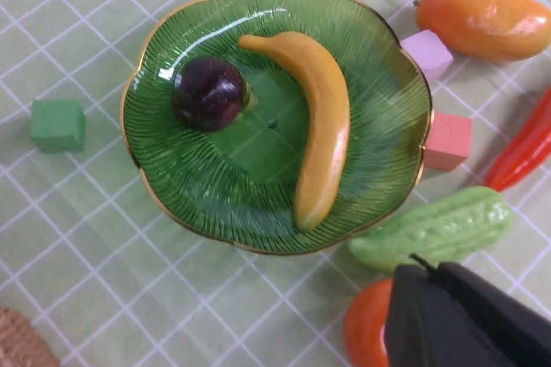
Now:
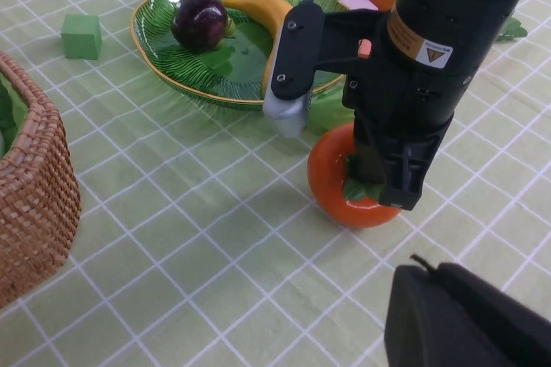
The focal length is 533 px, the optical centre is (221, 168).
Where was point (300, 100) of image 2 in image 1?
moved
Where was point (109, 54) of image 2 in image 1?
[96, 140]
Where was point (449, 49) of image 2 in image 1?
moved
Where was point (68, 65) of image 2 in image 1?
[45, 165]
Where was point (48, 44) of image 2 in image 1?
[15, 129]
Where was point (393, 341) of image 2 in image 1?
on the gripper
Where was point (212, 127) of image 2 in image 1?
[234, 259]
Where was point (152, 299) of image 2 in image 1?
out of view
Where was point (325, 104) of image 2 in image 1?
[376, 247]
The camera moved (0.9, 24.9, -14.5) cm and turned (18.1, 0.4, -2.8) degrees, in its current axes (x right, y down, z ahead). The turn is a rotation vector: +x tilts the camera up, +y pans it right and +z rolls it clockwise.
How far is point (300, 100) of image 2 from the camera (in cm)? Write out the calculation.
In image 1: it moved, so can't triangulate
Depth by eye ≈ 30.8 cm
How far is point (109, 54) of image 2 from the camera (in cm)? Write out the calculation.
In image 1: (96, 140)
Lens distortion: small
Corrected for the turn = (96, 140) rotated by (-18.1, -0.4, 2.8) degrees = (85, 305)
Parallax in y = 305 − 54 = 251 px
Pixels from centre = 305 − 168 = 137 px
Depth = (focal length × move down − pixels from centre × move ahead) ÷ parallax = (533 × 24.9 − 137 × (-14.5)) ÷ 251 = (13271.7 − (-1986.5)) ÷ 251 = 15258.2 ÷ 251 = 60.8 cm
